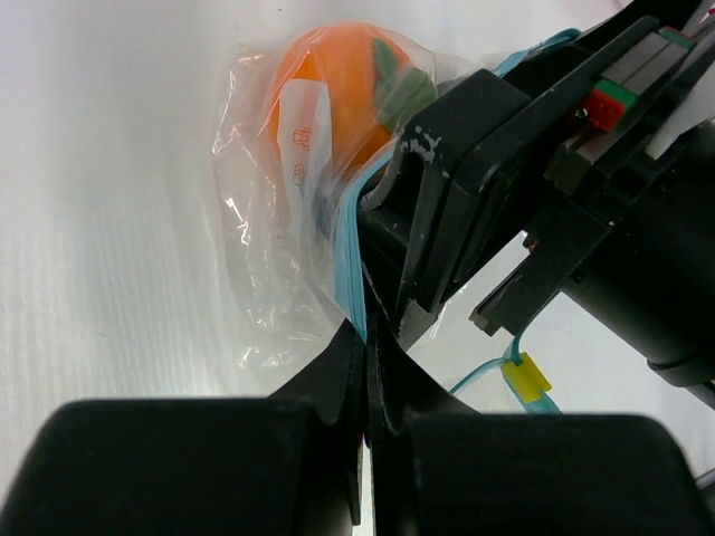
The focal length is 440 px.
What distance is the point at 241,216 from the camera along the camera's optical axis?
0.203 metres

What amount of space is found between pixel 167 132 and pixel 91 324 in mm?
87

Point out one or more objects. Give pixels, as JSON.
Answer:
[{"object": "clear bag", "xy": [263, 233]}]

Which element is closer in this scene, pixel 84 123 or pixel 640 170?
pixel 640 170

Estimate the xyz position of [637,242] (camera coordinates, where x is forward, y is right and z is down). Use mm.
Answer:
(99, 63, -6)

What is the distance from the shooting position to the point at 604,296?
11.0cm

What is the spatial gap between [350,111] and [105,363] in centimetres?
14.4

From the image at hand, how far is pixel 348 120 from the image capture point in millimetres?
161

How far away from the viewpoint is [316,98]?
15.8 centimetres

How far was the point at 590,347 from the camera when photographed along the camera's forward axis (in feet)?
1.085

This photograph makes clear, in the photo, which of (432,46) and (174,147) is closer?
(174,147)

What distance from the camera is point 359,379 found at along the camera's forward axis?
0.090 metres

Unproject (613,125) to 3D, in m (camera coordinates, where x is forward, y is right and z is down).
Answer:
(0.076, 0.044, -0.025)

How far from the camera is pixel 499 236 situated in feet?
0.341

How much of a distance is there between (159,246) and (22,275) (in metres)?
0.050

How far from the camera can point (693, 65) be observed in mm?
78

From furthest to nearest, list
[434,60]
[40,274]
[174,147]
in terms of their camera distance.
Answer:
[434,60]
[174,147]
[40,274]

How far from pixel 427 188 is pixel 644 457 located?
0.054 metres
